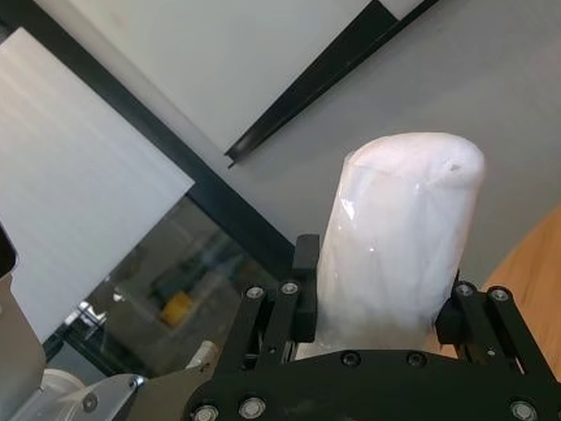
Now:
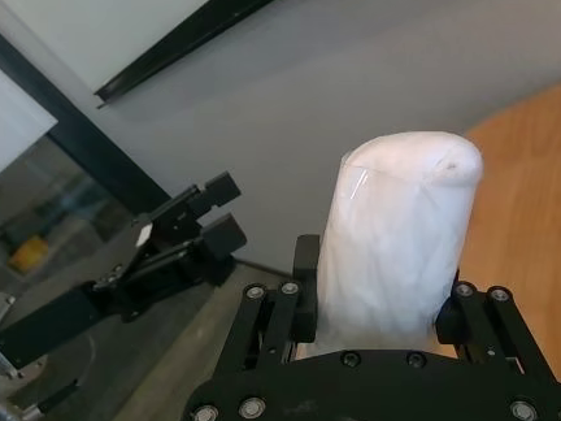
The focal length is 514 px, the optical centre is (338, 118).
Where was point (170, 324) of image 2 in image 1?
hidden
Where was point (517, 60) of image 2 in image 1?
out of view
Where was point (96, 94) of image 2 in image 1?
[226, 154]
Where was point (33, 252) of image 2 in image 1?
[179, 307]
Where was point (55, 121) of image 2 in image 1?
[192, 182]
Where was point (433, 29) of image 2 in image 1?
[557, 54]
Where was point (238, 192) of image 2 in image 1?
hidden
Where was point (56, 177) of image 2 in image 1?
[196, 235]
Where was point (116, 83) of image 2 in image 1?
[243, 142]
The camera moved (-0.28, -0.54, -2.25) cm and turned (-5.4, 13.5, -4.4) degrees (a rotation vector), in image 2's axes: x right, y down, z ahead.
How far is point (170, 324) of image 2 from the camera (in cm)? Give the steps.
Same point in image 1: hidden, so can't triangulate
Depth by eye: about 246.7 cm
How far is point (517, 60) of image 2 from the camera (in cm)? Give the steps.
Same point in image 1: out of view, so can't triangulate
Depth by eye: about 59.6 cm
